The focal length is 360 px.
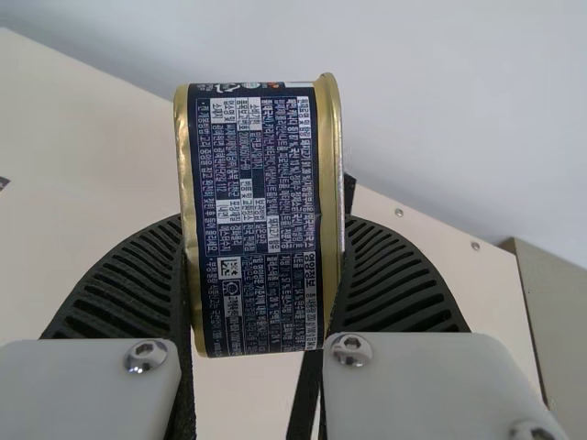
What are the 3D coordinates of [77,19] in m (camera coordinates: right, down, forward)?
(-0.275, -0.254, 0.452)

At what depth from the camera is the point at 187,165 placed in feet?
0.318

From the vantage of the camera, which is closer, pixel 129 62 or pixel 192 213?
pixel 192 213

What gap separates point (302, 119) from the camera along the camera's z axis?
0.098 meters

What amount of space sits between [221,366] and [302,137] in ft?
0.979

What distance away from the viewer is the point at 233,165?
98 mm

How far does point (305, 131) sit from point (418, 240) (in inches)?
18.92

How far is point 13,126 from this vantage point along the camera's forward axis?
15.13 inches

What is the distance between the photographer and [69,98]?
1.406 ft

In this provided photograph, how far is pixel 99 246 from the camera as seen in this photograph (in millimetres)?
354

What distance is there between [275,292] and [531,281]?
2.082 ft

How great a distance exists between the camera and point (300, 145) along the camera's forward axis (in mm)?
99

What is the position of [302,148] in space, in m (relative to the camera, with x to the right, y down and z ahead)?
(0.002, -0.020, 0.099)

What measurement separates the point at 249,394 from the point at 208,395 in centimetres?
3.7

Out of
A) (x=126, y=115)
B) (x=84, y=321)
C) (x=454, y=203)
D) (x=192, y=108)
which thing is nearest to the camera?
(x=84, y=321)

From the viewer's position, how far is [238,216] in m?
0.099

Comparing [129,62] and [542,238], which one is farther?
[542,238]
